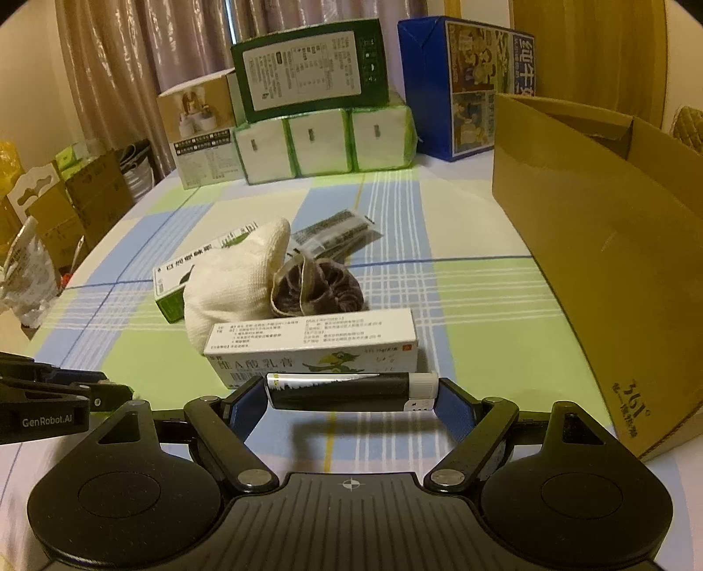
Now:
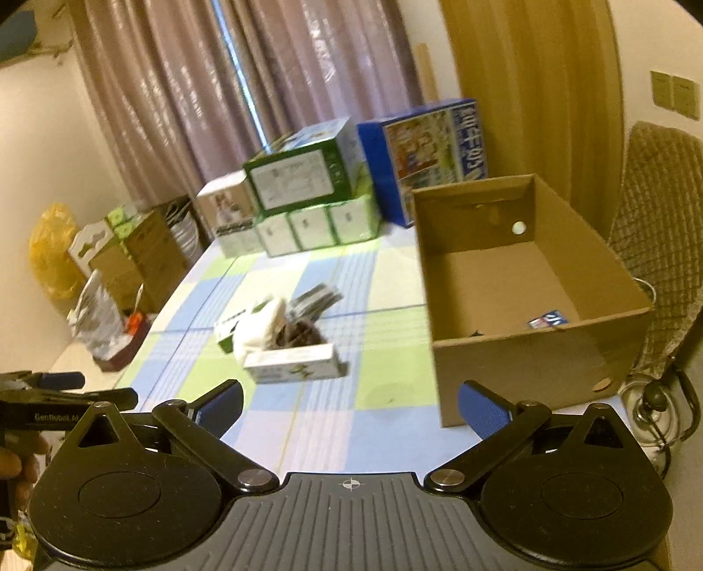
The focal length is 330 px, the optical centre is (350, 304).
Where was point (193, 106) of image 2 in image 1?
[169, 39]
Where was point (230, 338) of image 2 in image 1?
[178, 294]
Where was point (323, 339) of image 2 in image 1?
[365, 302]
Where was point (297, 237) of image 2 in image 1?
[295, 157]
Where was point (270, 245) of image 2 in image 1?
[252, 167]
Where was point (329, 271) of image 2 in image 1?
[348, 200]
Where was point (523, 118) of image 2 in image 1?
[574, 73]
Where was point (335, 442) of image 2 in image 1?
hidden
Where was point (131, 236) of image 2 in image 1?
[76, 177]
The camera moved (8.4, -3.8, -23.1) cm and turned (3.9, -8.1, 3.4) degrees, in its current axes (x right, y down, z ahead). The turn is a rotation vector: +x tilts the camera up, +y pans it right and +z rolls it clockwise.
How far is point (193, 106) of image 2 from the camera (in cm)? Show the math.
In image 1: (169, 39)
Lens distortion: too large to triangulate
Depth by eye ≈ 136.1 cm
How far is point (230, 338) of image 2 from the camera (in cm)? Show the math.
In image 1: (178, 294)
Lens distortion: too large to triangulate
Depth by eye ≈ 50.5 cm
